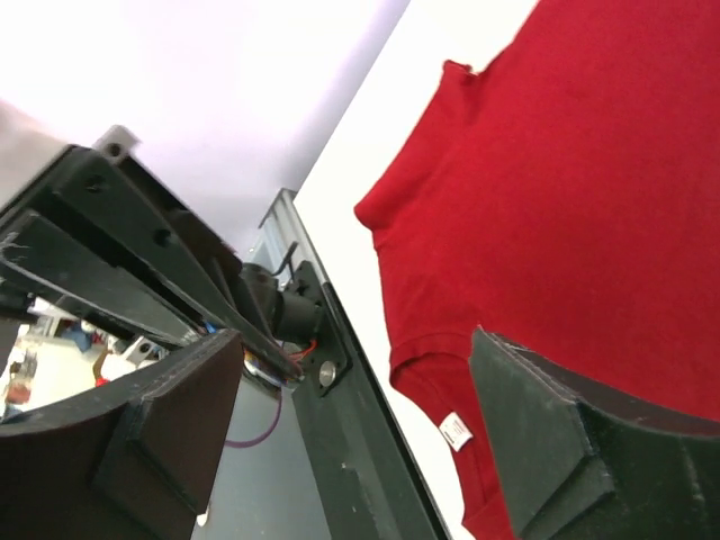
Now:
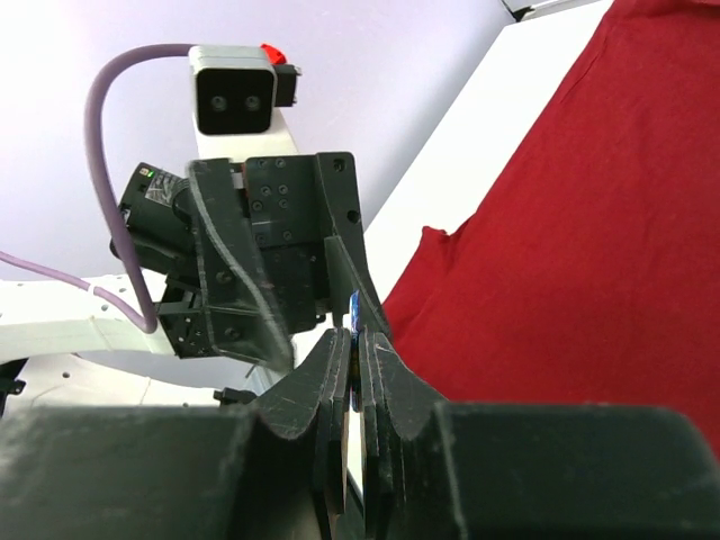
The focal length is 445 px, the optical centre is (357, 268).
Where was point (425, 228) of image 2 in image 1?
[447, 64]
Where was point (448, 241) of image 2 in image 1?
[473, 82]
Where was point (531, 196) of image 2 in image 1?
[588, 19]
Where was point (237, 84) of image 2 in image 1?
moved
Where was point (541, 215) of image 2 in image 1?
[597, 49]
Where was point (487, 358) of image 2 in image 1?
[506, 237]
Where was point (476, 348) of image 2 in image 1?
[495, 223]
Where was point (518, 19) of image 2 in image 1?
out of view
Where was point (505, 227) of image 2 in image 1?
[547, 66]
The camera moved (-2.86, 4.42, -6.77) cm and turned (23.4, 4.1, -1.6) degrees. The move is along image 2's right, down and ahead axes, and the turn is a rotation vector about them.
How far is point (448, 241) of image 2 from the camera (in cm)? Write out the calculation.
In image 1: (473, 82)
Lens distortion: small
Corrected for the turn = (473, 82) rotated by (-23.4, -4.1, 1.6) degrees = (434, 277)
Shift in y = 277 - 241 = 36 px
Pixels from centre = 277 - 268 = 9 px
Depth = (focal length · move down - pixels from centre · move ahead) / shift = (445 · 4.42 - 9 · (-6.77)) / 36 = (1966.9 - (-60.93)) / 36 = 2027.83 / 36 = 56.3 cm
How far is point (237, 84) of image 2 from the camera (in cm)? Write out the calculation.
In image 1: it moved, so can't triangulate
Estimated depth ≈ 22.9 cm
